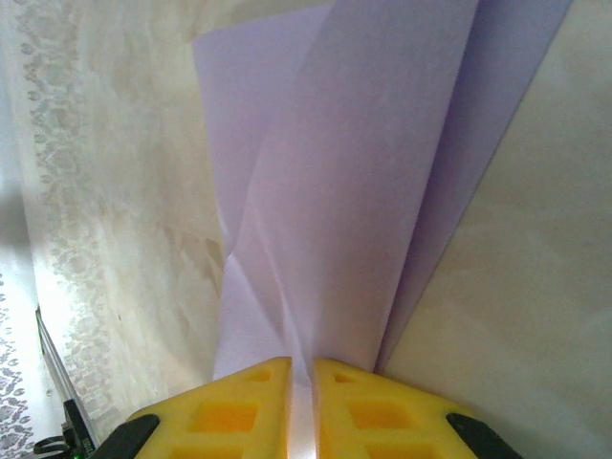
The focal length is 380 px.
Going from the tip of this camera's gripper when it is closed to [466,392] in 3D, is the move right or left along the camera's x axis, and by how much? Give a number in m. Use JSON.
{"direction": "right", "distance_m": 0.029}

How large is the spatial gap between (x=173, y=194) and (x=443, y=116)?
11.3 centimetres

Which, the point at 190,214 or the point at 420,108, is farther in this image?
the point at 190,214

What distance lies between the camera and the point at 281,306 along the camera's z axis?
0.319 feet

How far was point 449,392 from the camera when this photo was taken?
0.07 m

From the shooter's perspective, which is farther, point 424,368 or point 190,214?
point 190,214

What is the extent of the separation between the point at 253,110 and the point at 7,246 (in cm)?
63.2

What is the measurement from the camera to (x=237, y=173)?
10.4 centimetres

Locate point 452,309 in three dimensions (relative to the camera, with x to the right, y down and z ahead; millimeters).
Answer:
(27, 14, 68)

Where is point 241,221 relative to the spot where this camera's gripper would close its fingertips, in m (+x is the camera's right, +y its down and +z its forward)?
(-0.019, -0.039, 0.012)

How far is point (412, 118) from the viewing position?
6.5 cm

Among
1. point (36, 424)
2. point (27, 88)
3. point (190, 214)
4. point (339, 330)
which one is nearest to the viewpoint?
point (339, 330)

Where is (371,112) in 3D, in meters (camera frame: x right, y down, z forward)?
(0.012, -0.023, 0.070)

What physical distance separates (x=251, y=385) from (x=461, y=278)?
1.76 inches

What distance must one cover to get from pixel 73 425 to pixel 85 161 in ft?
1.15

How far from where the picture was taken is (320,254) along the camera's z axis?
84mm

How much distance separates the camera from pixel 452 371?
70mm

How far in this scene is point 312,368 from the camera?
0.09 m

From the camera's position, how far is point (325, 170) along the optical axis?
79 millimetres

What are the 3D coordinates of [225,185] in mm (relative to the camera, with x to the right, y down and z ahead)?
(-24, -14, 111)

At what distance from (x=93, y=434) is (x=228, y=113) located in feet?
1.46

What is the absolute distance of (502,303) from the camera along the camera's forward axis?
0.06 m

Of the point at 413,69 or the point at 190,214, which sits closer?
the point at 413,69

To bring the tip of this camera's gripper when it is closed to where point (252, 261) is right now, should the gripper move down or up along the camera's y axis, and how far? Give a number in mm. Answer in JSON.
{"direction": "up", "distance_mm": 28}

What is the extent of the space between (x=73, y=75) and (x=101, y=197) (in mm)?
76

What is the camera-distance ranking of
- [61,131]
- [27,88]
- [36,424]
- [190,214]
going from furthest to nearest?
[36,424] → [27,88] → [61,131] → [190,214]

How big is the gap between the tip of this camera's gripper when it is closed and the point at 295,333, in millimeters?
11
